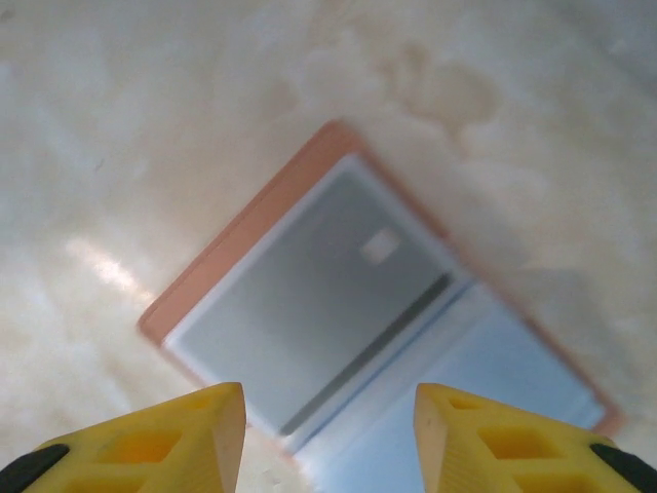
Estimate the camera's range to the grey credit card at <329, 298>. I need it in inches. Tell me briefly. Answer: It's roughly 5.6 in from the lens.
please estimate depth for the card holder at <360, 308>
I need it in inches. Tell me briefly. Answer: It's 5.6 in away.
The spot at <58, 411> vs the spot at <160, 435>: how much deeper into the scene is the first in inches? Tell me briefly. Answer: The spot at <58, 411> sits 3.3 in further back.
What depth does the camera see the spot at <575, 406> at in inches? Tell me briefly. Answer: 5.9 in or so.
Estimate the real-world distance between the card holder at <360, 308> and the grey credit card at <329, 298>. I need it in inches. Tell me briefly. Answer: It's about 0.5 in.
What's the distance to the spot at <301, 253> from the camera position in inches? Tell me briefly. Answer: Somewhere near 5.5 in.
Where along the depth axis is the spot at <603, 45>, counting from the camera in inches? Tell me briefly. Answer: Close to 5.5 in.
